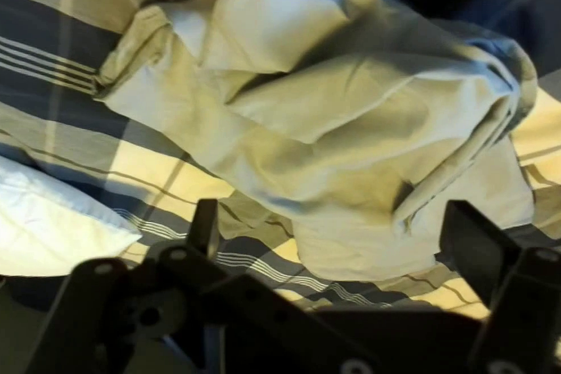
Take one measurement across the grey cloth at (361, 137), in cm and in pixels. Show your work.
Actual span ≈ 45.3 cm
Opposite edges: (118, 45), (531, 202)
Span in the image = √((531 − 118)² + (202 − 45)²) = 442 px
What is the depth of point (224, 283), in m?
0.096
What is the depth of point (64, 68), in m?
0.402
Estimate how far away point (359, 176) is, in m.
0.465
